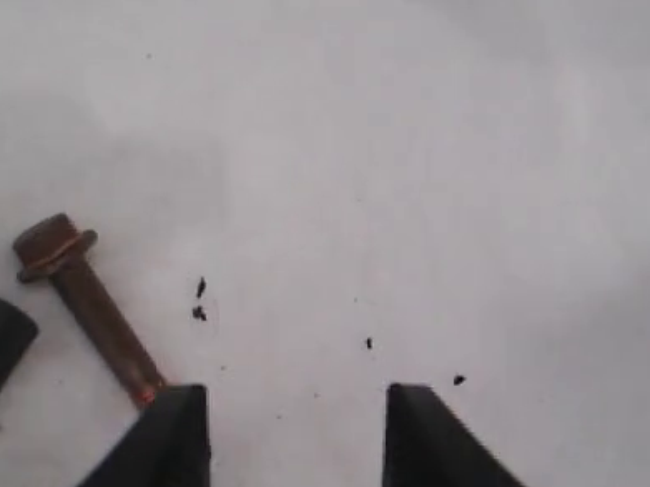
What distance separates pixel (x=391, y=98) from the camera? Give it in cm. Around 26.6 centimeters.
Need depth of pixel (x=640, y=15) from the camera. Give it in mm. 369 millimeters from the camera.
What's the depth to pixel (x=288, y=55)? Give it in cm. The depth is 24.2 centimeters.
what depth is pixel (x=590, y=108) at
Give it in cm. Close to 33.5 centimeters.
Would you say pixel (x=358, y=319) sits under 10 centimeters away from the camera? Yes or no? No.
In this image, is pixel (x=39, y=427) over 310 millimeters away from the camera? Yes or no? No.
